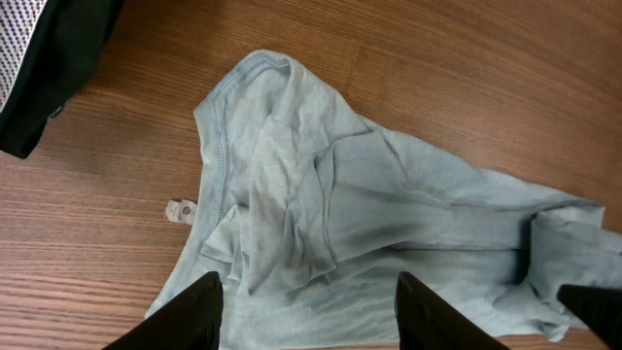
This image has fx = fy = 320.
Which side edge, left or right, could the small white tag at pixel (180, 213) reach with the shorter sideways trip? left
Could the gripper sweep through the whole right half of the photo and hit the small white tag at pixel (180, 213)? no
